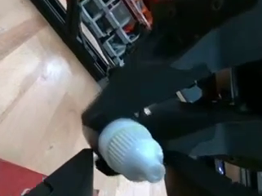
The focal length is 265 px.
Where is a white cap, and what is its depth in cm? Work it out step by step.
Position in the image: (131, 152)
Endpoints: (108, 124), (155, 182)
Apparent size = sqrt((155 - 108)^2 + (182 - 124)^2) = 75 px
Real size: about 2.4 cm
Depth = focal length * real size / apparent size = 265 * 2.4 / 75 = 8.5 cm
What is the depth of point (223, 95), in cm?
13.7
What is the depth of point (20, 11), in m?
0.419
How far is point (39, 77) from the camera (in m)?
0.368
